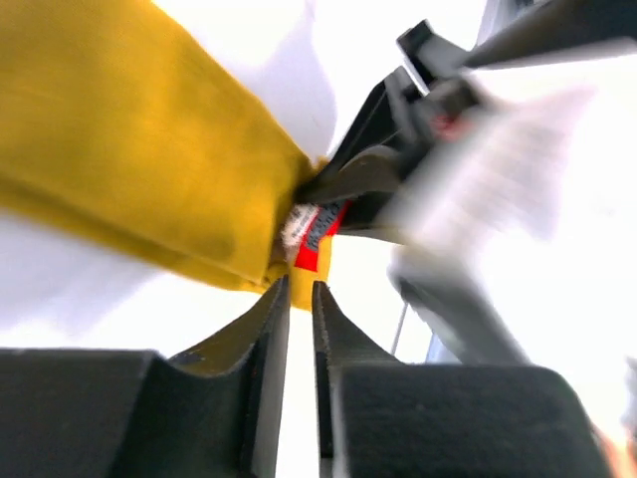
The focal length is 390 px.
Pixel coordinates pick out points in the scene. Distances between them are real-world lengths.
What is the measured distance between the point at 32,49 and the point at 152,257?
82 mm

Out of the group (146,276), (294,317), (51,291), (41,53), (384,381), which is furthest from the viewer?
(294,317)

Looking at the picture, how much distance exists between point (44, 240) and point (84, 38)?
0.07 m

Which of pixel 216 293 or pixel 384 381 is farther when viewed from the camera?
pixel 216 293

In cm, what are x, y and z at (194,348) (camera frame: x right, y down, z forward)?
(-2.6, 2.3, 8.3)

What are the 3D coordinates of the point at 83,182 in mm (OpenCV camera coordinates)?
(-80, -20, 131)

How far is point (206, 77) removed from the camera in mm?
159

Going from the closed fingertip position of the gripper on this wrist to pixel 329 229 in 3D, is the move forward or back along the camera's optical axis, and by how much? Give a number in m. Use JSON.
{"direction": "forward", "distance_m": 0.040}

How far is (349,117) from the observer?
24.2 cm

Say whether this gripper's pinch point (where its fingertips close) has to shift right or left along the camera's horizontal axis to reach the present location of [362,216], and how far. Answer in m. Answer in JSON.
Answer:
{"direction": "right", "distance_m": 0.027}

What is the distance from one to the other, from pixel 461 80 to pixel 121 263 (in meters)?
0.14

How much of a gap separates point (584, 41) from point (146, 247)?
0.532 ft

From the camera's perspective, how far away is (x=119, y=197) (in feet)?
0.46

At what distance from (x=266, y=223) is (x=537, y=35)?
0.423 feet

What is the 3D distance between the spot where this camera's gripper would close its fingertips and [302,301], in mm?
47

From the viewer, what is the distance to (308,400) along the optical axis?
26.8 centimetres

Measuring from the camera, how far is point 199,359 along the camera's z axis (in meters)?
0.07

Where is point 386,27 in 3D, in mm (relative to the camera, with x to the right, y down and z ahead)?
(45, -140, 252)

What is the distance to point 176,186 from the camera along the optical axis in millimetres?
155

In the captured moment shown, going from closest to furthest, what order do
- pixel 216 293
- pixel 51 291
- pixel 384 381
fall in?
pixel 384 381, pixel 51 291, pixel 216 293

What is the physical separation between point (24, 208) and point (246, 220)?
0.277ft

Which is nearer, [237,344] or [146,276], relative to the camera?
[237,344]

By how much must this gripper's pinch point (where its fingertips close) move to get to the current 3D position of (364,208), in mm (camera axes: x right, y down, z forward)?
(28, -33, 29)

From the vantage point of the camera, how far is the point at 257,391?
7.3 centimetres

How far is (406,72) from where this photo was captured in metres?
0.16

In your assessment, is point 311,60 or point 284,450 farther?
point 284,450

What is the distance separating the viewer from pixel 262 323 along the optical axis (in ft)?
0.32
